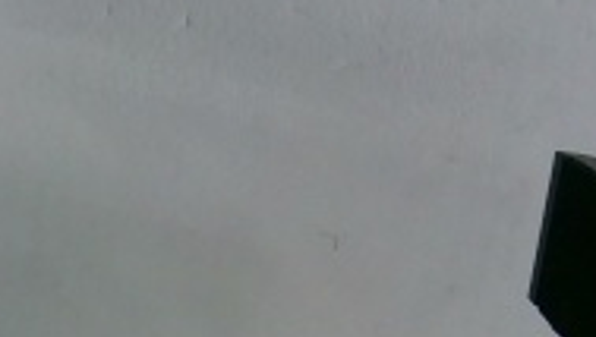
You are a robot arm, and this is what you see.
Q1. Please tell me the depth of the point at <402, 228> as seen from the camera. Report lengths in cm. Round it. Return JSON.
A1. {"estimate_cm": 27}

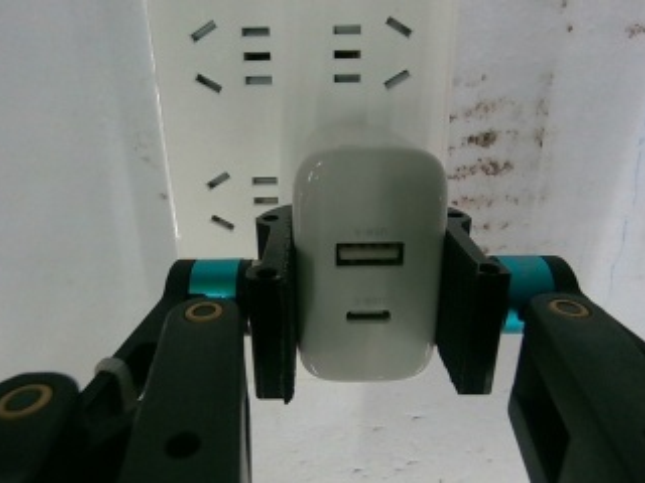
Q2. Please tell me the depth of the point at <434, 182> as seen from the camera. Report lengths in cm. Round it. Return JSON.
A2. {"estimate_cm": 9}

